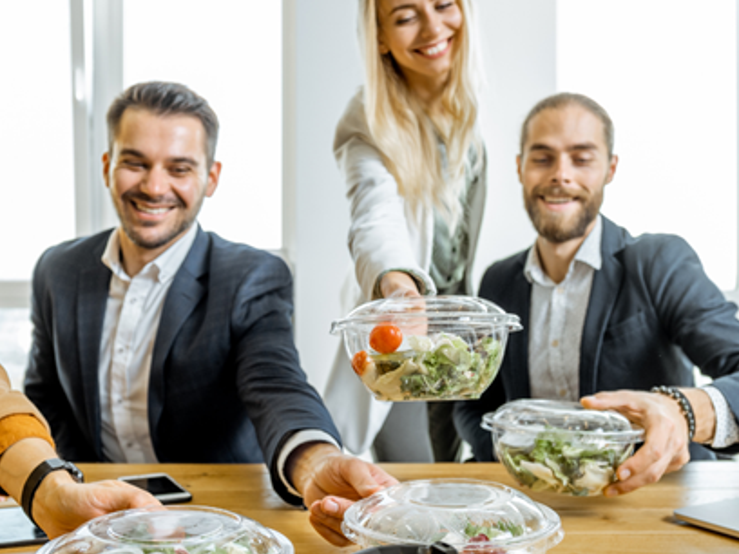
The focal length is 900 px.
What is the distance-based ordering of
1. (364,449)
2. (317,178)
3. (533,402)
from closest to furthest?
(533,402) < (364,449) < (317,178)

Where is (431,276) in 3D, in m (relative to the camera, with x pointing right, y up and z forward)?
(0.17, 0.00, 2.41)

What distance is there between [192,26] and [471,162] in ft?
6.03

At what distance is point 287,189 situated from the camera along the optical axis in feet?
12.5

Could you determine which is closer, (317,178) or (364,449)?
(364,449)

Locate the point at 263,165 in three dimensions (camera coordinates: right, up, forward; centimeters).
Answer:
(-45, 48, 383)

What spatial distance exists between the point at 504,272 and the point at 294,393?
2.77 feet

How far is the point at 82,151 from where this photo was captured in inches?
145

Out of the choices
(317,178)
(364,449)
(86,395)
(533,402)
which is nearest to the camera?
(533,402)

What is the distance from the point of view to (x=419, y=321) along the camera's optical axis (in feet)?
4.16

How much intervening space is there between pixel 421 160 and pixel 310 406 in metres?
0.89

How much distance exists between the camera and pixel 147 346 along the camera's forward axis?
204 centimetres

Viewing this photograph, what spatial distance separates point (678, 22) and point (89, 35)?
2.49 m

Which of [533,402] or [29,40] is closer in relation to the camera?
[533,402]

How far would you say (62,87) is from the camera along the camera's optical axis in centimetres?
370

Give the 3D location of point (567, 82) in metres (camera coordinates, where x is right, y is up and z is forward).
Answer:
(0.85, 0.83, 3.88)

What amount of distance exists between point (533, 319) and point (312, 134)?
1492 millimetres

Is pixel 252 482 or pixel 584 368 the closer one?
pixel 252 482

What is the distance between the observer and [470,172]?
2.42 meters

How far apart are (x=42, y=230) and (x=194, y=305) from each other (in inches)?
81.9

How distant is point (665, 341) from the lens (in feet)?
7.18

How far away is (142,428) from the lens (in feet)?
6.67

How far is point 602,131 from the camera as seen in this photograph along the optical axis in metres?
2.28
